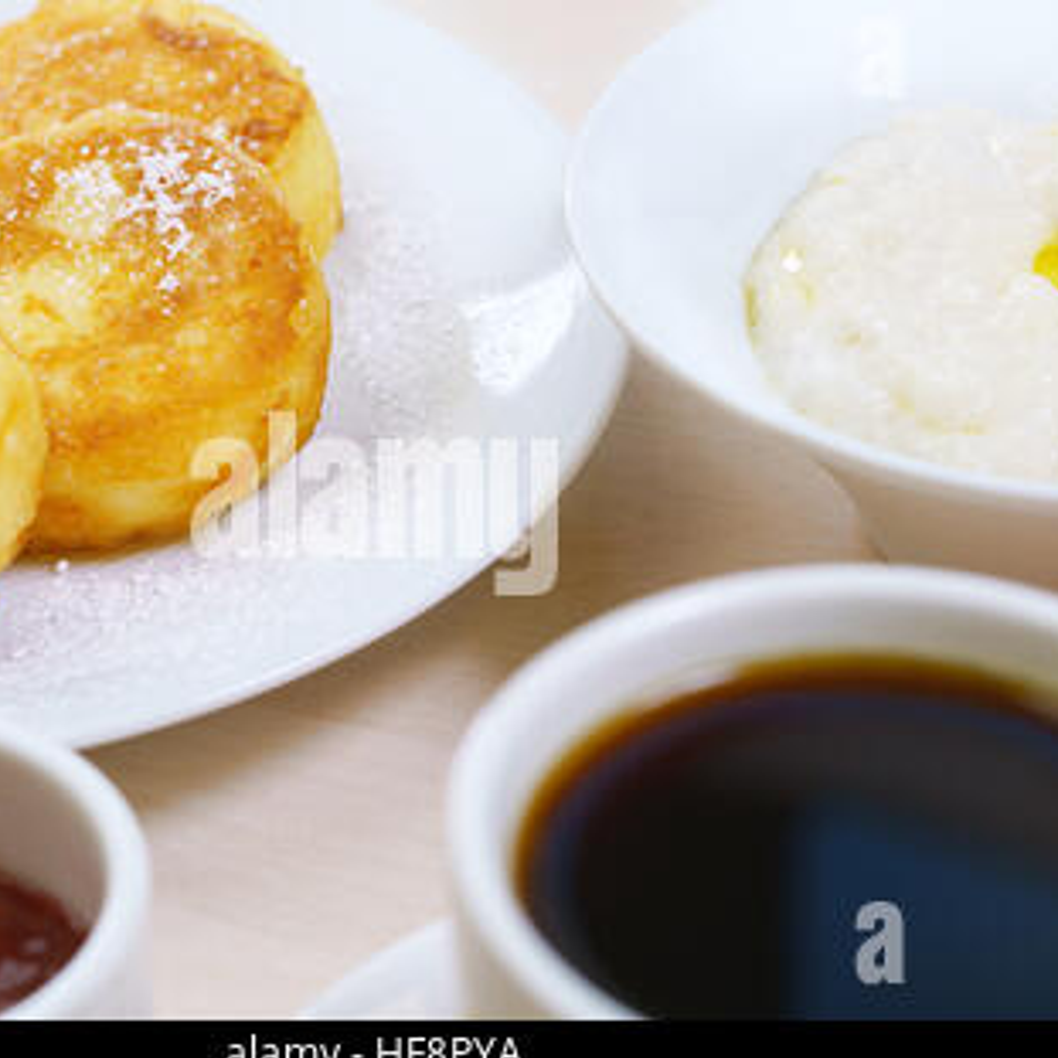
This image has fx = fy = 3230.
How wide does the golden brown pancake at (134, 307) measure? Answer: 58 millimetres
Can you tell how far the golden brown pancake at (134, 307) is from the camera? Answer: 475 millimetres
